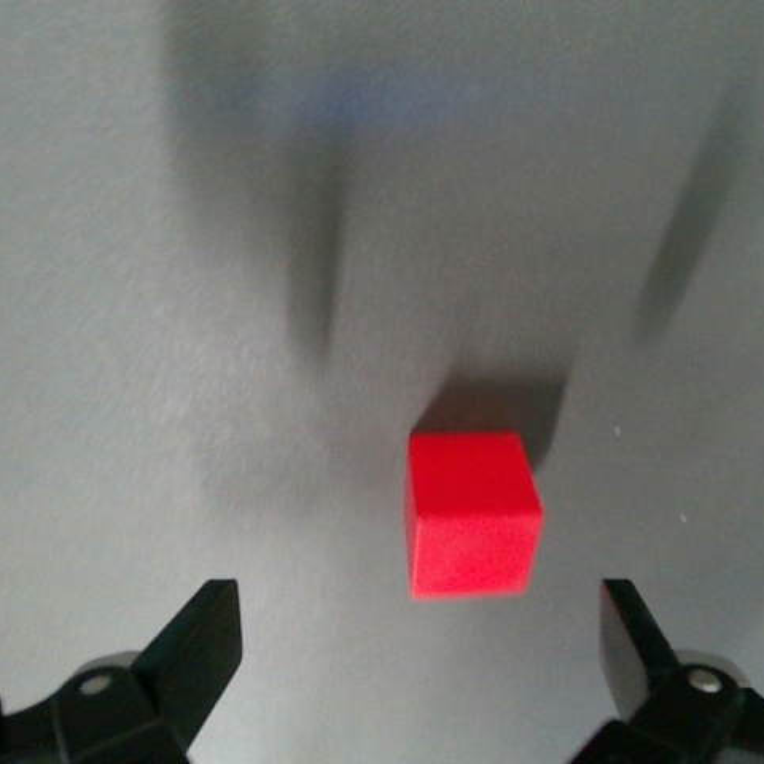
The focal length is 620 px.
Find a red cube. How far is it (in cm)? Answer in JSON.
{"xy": [473, 513], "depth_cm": 17.2}
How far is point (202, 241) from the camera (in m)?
0.155
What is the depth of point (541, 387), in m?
0.194
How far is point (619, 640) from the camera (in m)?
0.129
